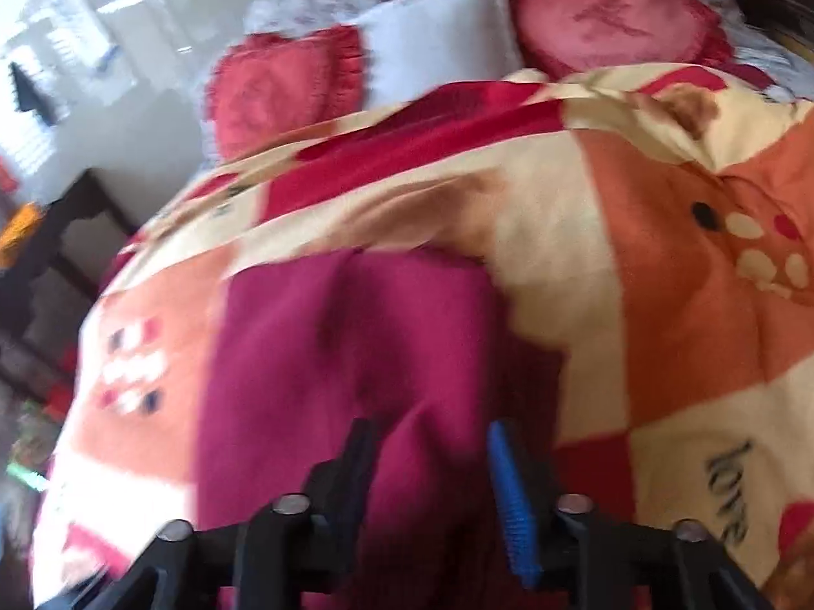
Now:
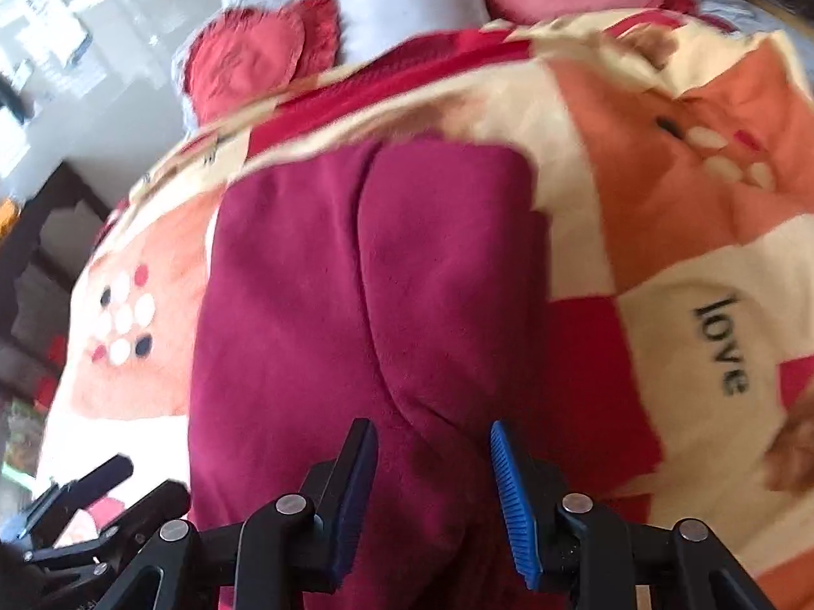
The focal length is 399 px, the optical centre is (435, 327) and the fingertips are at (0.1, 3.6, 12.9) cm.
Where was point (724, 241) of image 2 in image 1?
[749, 377]
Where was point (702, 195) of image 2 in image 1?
[735, 319]
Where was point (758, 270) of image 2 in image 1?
[779, 412]
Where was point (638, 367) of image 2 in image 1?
[640, 508]
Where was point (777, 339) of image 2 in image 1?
[786, 485]
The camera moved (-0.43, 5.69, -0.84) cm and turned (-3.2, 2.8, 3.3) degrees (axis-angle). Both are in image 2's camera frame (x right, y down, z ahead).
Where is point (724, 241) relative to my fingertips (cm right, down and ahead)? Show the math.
In image 1: (749, 377)
Lens distortion: too large to triangulate
Estimated depth ≈ 17.5 cm
Right of the camera ≈ 16.1 cm
Down from the camera ≈ -4.8 cm
From the fingertips = (right, down, depth) − fingertips = (16.1, -4.8, 17.5) − (0.1, 3.6, 12.9) = (16.0, -8.4, 4.6) cm
Between the fingers? no
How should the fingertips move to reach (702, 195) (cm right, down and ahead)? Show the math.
In image 1: (735, 319)
Lens distortion: too large to triangulate
Estimated depth ≈ 19.1 cm
Right of the camera ≈ 16.1 cm
Down from the camera ≈ -8.0 cm
From the fingertips = (right, down, depth) − fingertips = (16.1, -8.0, 19.1) − (0.1, 3.6, 12.9) = (16.0, -11.6, 6.2) cm
Between the fingers? no
